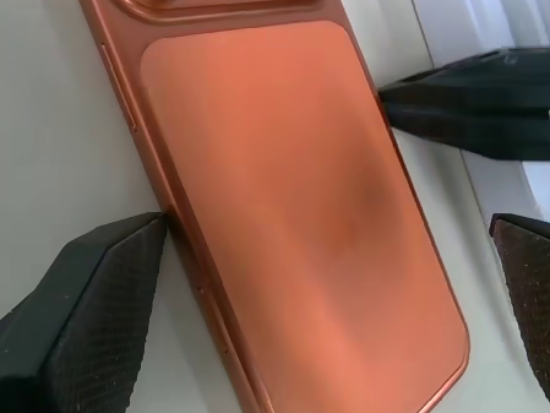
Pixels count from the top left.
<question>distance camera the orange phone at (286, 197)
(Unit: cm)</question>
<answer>10.8 cm</answer>
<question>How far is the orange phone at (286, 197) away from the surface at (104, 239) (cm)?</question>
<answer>4.3 cm</answer>
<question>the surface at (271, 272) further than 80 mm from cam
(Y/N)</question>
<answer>Y</answer>
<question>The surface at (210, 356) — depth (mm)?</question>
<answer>103 mm</answer>
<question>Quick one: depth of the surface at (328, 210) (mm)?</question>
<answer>115 mm</answer>
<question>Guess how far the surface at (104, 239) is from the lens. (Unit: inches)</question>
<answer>3.1 in</answer>
